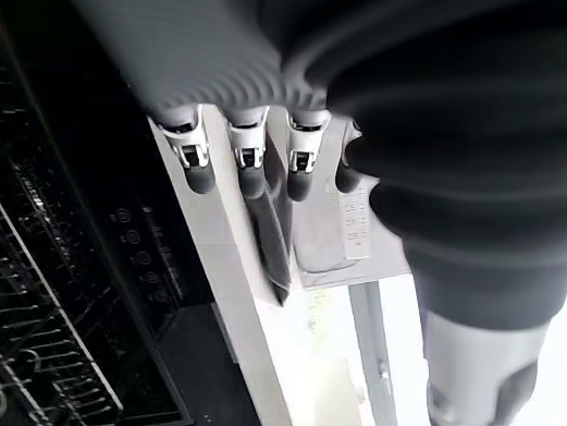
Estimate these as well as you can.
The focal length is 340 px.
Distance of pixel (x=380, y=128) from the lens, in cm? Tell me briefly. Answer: Pixel (x=380, y=128) appears at a camera distance of 6.3 centimeters.
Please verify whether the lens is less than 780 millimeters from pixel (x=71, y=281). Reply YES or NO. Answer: YES
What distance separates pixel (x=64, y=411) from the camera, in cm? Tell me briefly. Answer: Relative to the camera, pixel (x=64, y=411) sits at a depth of 45.8 centimeters.
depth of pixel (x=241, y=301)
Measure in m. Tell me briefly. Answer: Looking through the camera, pixel (x=241, y=301) is about 0.349 meters away.
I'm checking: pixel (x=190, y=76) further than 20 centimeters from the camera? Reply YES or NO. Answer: NO
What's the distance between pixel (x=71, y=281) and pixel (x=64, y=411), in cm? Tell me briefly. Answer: The vector from pixel (x=71, y=281) to pixel (x=64, y=411) has a length of 20.4 centimeters.
